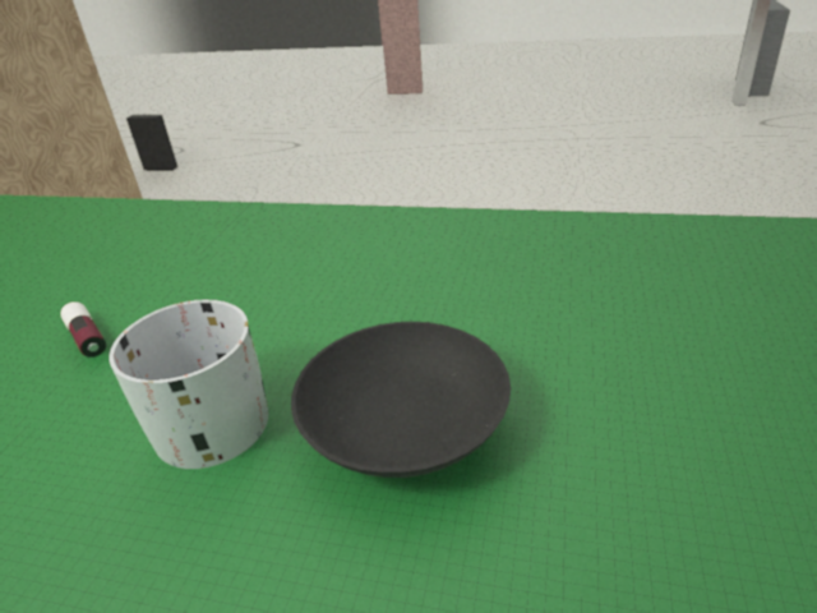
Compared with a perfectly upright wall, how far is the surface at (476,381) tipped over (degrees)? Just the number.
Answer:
49
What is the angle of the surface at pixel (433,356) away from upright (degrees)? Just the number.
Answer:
49
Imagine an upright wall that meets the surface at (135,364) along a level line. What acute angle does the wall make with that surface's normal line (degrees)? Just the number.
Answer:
89
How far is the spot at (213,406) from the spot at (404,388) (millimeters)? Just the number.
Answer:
138
